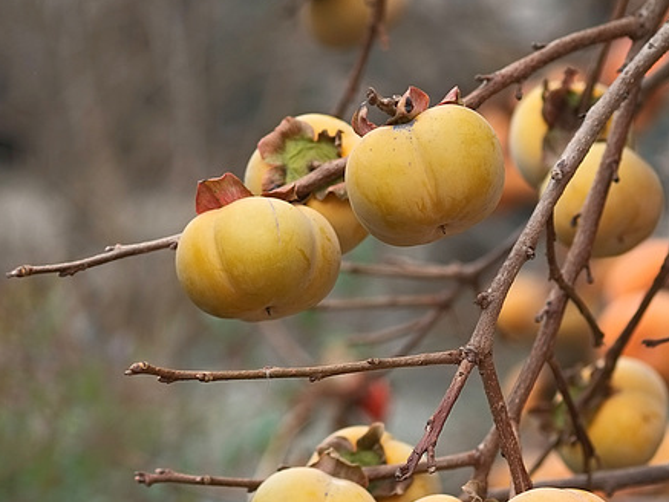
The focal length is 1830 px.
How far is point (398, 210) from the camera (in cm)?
84.8
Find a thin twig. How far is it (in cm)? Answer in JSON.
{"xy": [291, 371], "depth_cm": 83.8}
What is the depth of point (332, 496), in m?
0.872
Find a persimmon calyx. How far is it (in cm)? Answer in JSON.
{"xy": [296, 152], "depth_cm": 92.2}
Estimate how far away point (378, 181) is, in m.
0.845
